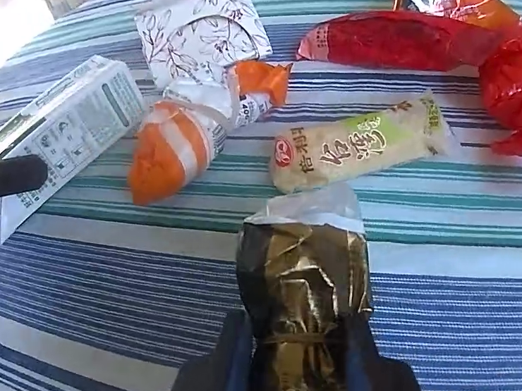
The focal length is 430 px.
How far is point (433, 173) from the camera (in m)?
0.205
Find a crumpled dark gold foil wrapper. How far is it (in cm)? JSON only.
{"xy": [302, 326], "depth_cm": 11.6}
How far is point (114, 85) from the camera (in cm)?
23.4
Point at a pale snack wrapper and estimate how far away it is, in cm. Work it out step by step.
Location: (358, 150)
Opposite edges: (269, 167), (446, 122)
Size in pixels = √((446 − 269)² + (167 − 122)²) = 183 px
True size ≈ 8.9 cm
Distance = focal length × true size ÷ size in pixels = 430 × 8.9 ÷ 183 = 20.9 cm
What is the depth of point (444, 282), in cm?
17.0
